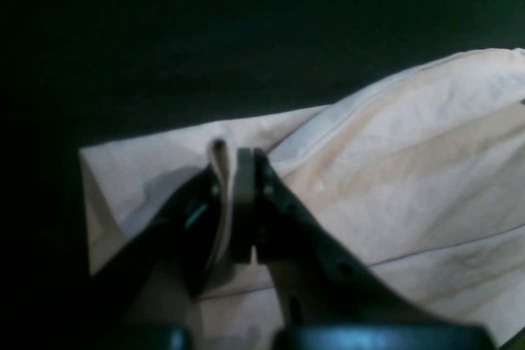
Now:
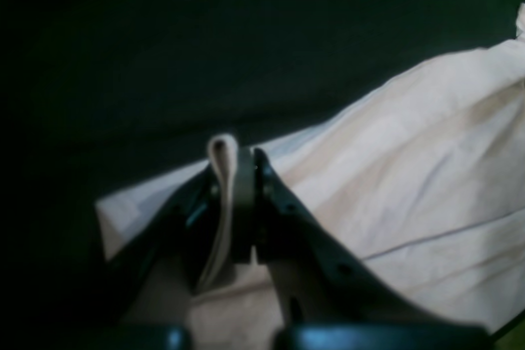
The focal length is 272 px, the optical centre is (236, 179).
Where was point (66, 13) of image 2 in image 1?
out of view
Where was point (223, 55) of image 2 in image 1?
[249, 14]
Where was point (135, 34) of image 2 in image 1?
out of view
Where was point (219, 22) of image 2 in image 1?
out of view
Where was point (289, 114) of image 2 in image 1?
[316, 93]
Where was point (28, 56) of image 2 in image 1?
out of view
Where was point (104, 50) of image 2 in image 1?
out of view
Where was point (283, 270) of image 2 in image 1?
on the gripper
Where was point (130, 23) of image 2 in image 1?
out of view
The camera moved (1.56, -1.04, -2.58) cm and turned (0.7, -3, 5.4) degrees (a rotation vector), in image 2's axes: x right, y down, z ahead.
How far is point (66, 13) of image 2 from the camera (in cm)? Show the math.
Same point in image 1: out of view, so can't triangulate
Depth ~ 15.7 cm
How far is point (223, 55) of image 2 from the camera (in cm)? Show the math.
Same point in image 1: (249, 14)
Lens distortion: small
Corrected for the turn = (249, 14) rotated by (-0.7, 3, -5.4) degrees = (248, 17)
Parallax in y = 17 - 55 = -38 px
Pixels from centre = 17 - 179 = -162 px
Depth = (focal length * move down - pixels from centre * move ahead) / parallax = (272 * (-1.04) - (-162) * (-2.58)) / (-38) = (-282.88 - 417.96) / (-38) = -700.84 / (-38) = 18.4 cm
